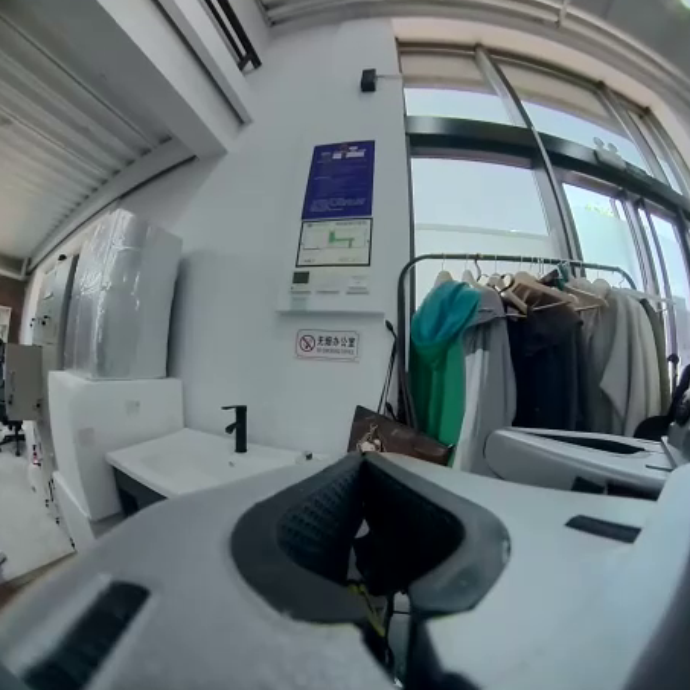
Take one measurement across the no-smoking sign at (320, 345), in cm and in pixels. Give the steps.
True span ~ 24.4 cm
Endpoints: (296, 345), (358, 345)
Apparent span = 358 - 296 = 62 px
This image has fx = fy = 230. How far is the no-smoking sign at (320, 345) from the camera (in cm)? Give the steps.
Depth = focal length * true span / apparent span = 230 * 24.4 / 62 = 90.5 cm
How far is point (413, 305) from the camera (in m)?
0.832
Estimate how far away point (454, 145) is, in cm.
117.6
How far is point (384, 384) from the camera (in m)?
0.769
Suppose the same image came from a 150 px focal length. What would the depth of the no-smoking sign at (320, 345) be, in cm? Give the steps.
Depth = focal length * true span / apparent span = 150 * 24.4 / 62 = 59.0 cm
